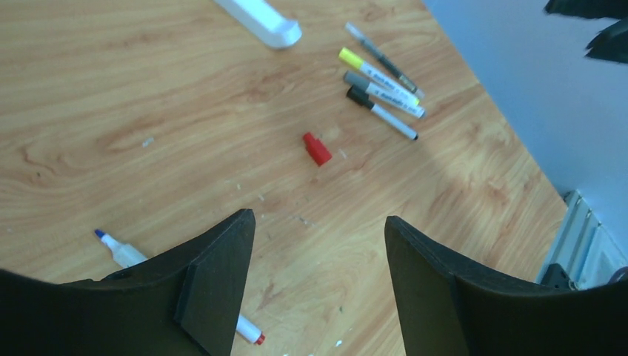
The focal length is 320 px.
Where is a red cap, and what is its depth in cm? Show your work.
Position in the image: (317, 148)
Opposite edges: (304, 134), (326, 162)
Apparent span = sqrt((326 - 304)^2 + (162 - 134)^2) = 36 px
True span ≈ 3.3 cm
Depth = focal length * true span / apparent span = 320 * 3.3 / 36 = 29.3 cm
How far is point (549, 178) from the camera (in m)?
0.602
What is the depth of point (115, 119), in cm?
23.7
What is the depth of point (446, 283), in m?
0.075
